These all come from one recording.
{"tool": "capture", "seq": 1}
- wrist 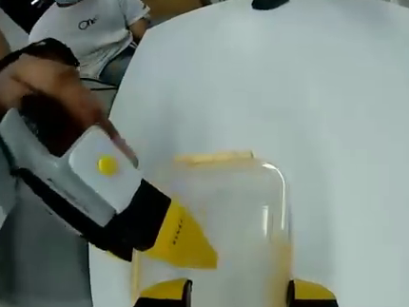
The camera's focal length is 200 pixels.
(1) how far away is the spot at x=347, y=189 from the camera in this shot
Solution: About 0.160 metres
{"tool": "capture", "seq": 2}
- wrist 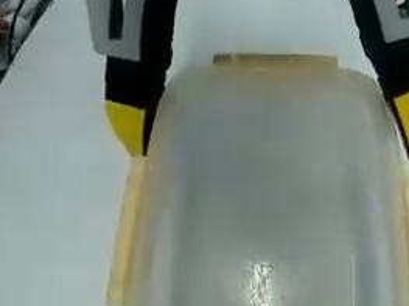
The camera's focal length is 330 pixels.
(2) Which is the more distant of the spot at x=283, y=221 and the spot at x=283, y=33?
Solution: The spot at x=283, y=33
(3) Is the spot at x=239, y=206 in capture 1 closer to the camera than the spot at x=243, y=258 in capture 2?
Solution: No
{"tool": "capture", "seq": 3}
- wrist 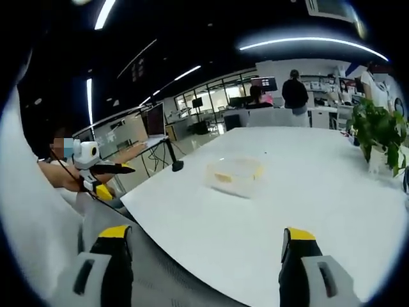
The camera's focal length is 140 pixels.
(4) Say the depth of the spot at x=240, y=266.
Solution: About 0.199 metres
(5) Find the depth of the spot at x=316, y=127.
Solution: About 1.880 metres
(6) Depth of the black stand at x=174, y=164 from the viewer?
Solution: About 0.717 metres
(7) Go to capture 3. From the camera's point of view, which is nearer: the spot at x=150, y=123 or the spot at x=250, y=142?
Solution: The spot at x=250, y=142
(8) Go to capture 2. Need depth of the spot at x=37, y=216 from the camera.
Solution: About 0.220 metres
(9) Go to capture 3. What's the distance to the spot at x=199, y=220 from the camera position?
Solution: About 0.346 metres
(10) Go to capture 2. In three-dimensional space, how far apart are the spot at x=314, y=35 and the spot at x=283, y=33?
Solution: About 0.028 metres
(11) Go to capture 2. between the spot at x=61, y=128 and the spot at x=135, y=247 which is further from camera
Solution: The spot at x=61, y=128
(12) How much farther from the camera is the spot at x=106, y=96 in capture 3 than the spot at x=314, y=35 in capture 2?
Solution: 3.183 metres
